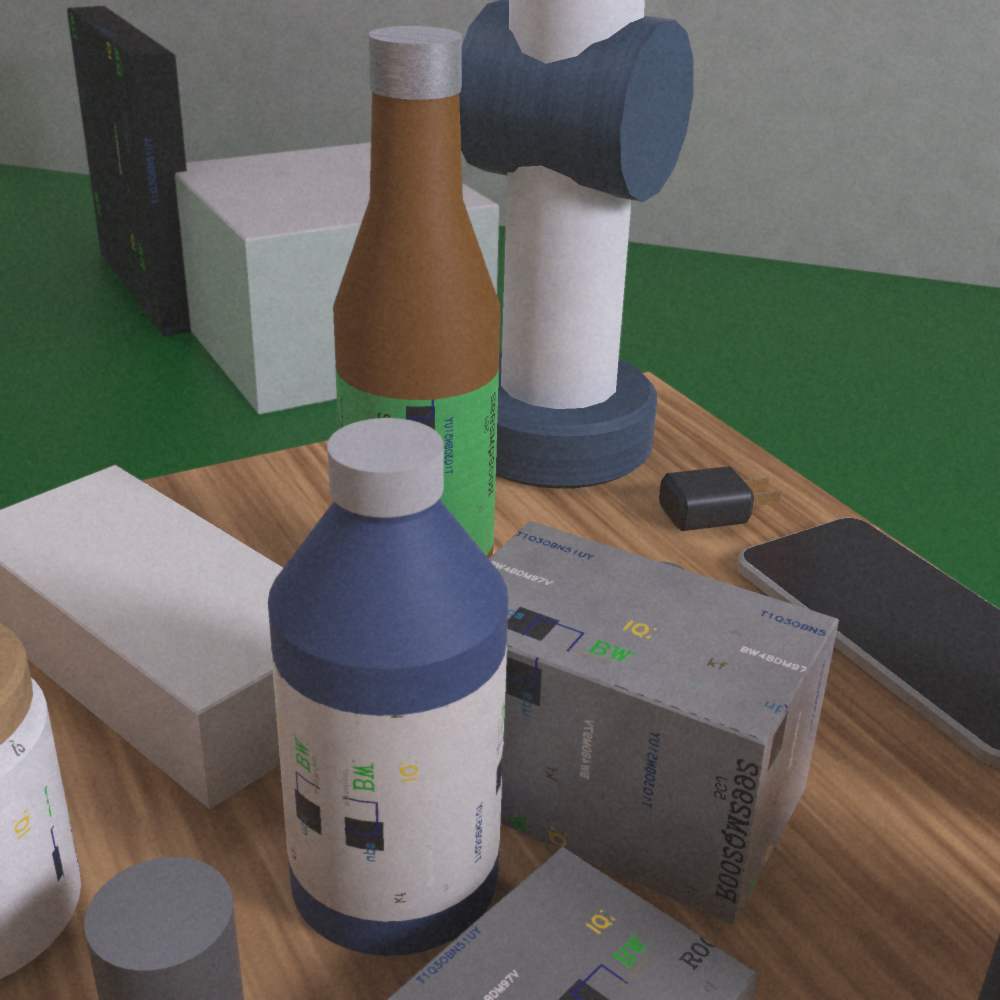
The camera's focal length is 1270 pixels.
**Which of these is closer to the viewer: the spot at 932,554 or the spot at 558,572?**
the spot at 558,572

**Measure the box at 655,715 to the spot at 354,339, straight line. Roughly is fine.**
roughly 0.17 meters

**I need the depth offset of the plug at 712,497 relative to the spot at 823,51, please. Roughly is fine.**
roughly -2.34 meters

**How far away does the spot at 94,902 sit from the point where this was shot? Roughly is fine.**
roughly 0.33 meters

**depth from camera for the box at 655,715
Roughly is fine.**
roughly 0.37 meters

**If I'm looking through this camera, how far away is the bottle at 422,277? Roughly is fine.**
roughly 0.43 meters

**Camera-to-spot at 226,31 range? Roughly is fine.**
roughly 3.32 meters

